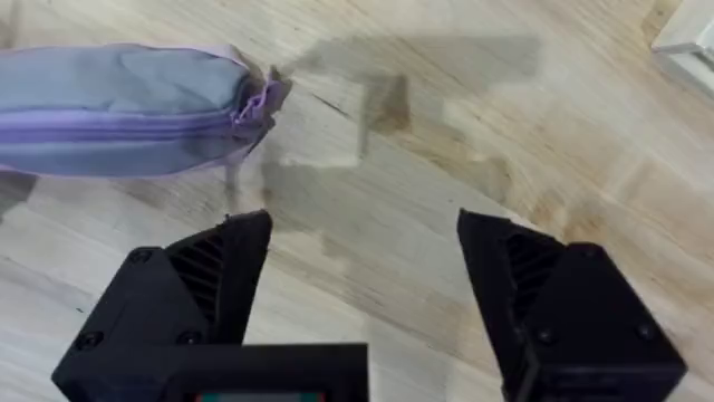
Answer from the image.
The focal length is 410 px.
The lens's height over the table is 30.8 centimeters.
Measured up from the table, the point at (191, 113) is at 6.9 centimeters.
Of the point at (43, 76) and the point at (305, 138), the point at (305, 138) is lower.
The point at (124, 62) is 4.7 centimeters above the table.
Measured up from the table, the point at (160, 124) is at 8.0 centimeters.
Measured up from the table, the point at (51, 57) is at 5.1 centimeters.
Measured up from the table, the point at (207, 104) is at 6.0 centimeters.
